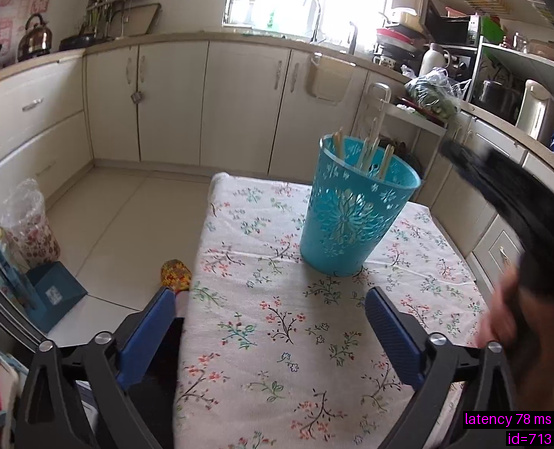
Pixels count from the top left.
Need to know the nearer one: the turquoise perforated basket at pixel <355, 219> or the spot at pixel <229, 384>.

spot at pixel <229, 384>

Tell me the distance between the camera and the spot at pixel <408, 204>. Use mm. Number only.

520

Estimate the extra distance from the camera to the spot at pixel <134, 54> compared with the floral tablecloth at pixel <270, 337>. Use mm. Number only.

529

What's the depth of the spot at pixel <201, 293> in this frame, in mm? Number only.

249

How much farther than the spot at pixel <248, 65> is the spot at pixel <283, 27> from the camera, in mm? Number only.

266

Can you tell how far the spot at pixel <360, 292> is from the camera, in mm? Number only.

299

